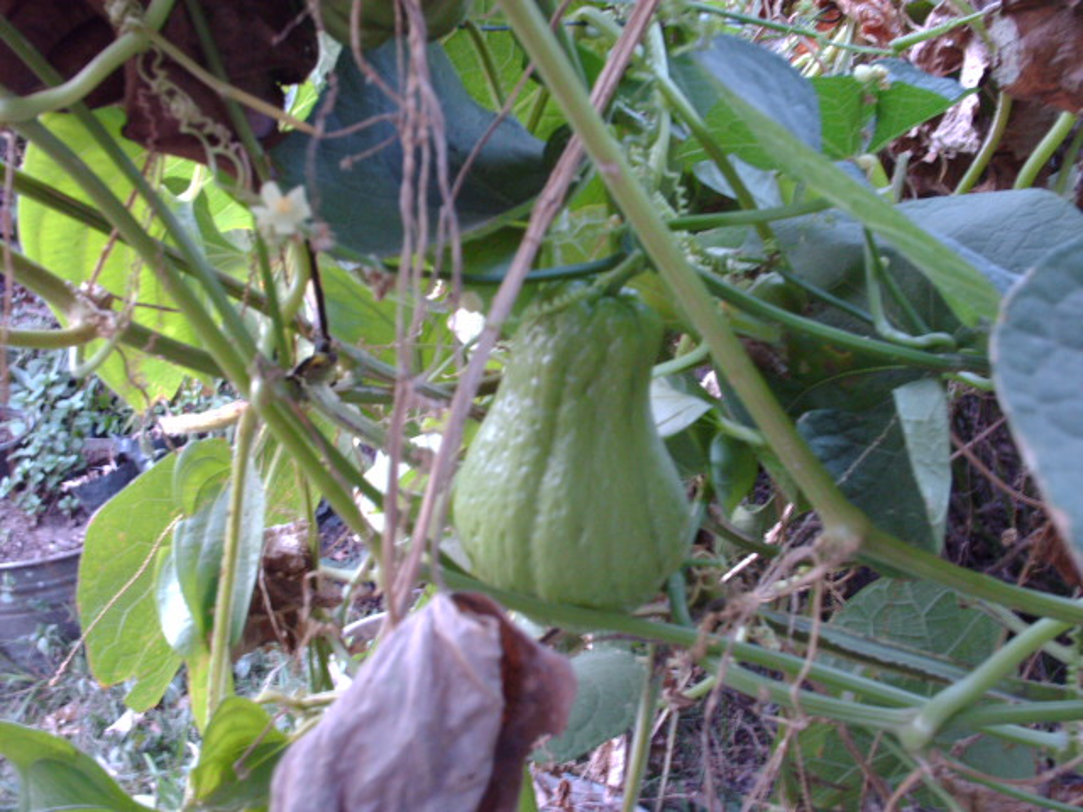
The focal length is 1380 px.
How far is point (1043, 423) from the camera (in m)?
0.433
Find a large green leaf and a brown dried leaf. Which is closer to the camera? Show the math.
Large green leaf: at (850, 195), depth ~ 48.3 cm
Brown dried leaf: at (286, 592), depth ~ 78.4 cm
Comparison: 48.3 < 78.4
Answer: large green leaf
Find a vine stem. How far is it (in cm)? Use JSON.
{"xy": [779, 660], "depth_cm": 58.2}
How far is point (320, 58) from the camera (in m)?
0.619
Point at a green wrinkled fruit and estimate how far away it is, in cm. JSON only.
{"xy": [576, 464], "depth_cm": 54.2}
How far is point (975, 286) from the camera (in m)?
0.492
